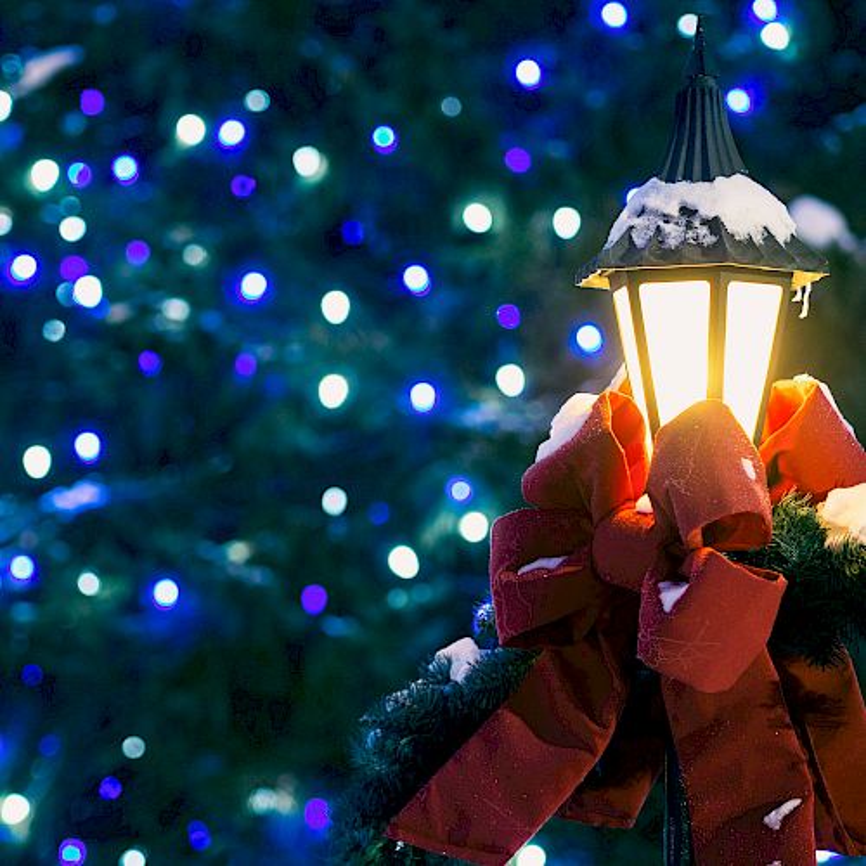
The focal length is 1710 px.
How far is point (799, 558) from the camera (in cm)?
151.2
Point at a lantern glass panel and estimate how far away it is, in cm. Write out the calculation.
Position in the image: (749, 347)
Edge pixels: (749, 437), (756, 283)
Apparent span = sqrt((756 - 749)^2 + (437 - 283)^2) = 154 px
True span ≈ 14.7 cm
Depth = focal length * true span / apparent span = 1710 * 14.7 / 154 = 163.2 cm
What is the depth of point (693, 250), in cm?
159.4
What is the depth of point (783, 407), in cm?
170.0
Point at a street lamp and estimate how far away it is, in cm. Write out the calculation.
Position in the image: (702, 269)
Edge pixels: (698, 400), (702, 23)
Apparent span = sqrt((702 - 698)^2 + (400 - 23)^2) = 377 px
True span ≈ 35.9 cm
Depth = focal length * true span / apparent span = 1710 * 35.9 / 377 = 162.8 cm
